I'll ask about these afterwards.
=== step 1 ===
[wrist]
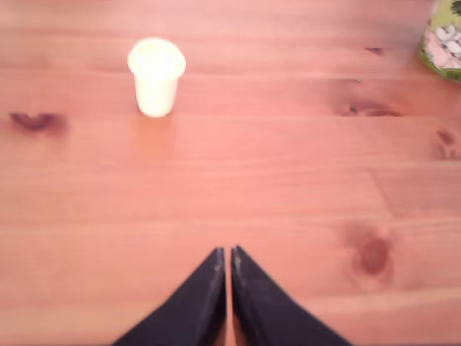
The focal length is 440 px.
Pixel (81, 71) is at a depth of 32 cm.
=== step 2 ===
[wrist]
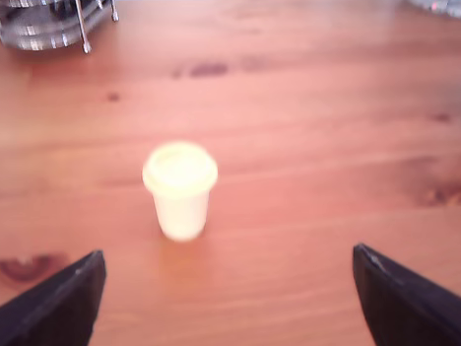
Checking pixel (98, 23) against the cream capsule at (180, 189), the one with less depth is the cream capsule at (180, 189).
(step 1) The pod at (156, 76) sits 28 cm from the camera.
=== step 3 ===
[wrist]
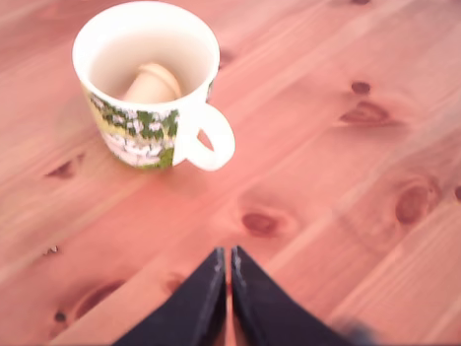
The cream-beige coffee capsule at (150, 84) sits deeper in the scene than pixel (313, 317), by 20 cm.
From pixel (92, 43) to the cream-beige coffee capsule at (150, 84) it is 5 cm.
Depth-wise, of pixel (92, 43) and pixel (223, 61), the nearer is pixel (92, 43).
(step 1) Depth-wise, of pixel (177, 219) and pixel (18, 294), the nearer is pixel (18, 294).
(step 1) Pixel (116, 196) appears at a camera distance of 25 cm.
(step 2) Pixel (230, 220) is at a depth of 25 cm.
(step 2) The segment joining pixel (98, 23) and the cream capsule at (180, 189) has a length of 36 cm.
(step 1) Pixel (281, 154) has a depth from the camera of 30 cm.
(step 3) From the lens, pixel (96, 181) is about 29 cm away.
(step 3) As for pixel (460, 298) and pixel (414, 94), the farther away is pixel (414, 94).
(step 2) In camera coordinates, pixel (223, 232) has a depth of 25 cm.
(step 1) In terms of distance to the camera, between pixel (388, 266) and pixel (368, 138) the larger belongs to pixel (368, 138).
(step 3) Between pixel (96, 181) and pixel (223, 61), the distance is 14 cm.
